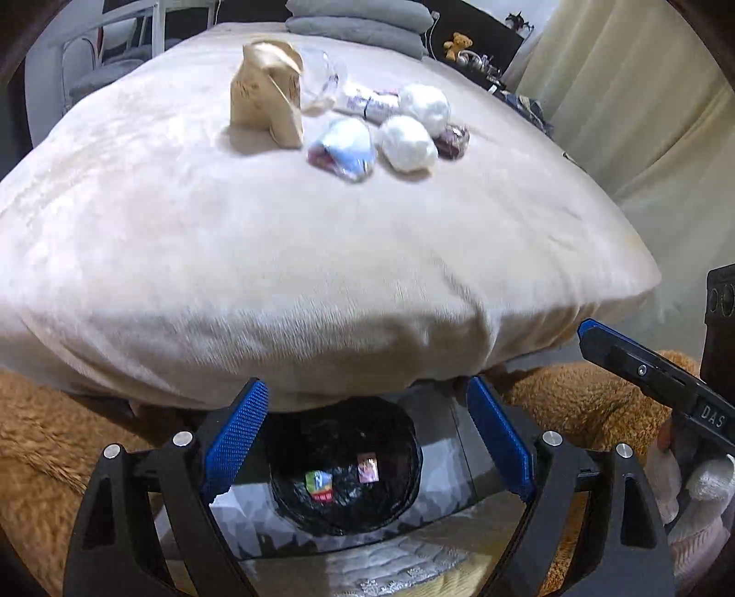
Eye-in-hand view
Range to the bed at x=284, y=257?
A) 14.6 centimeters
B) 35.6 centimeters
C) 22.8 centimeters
A)

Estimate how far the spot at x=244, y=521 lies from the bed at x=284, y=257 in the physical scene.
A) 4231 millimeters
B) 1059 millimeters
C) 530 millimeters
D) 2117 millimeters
C)

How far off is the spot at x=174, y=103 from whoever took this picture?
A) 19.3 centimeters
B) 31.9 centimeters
A)

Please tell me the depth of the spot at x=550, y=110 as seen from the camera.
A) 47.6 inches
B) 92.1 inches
A)

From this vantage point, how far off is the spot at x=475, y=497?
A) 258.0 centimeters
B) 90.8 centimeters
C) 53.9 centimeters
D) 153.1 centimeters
C)

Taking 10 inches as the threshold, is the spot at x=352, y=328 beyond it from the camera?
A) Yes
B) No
B)

